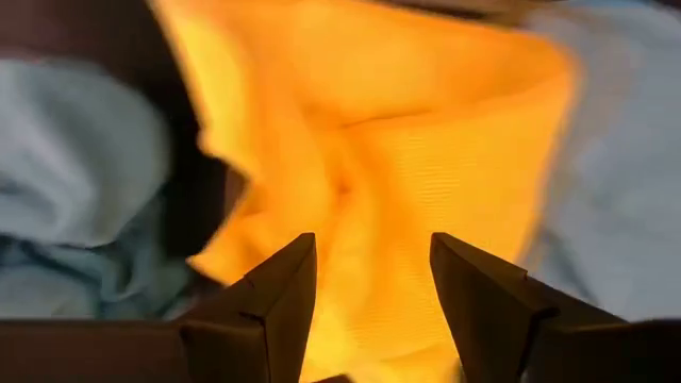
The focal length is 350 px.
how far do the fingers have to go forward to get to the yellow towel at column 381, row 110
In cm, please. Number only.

6.7

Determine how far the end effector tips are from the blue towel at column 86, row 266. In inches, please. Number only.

9.1

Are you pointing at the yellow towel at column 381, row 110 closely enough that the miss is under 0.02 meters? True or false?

False

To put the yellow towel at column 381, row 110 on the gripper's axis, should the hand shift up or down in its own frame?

up

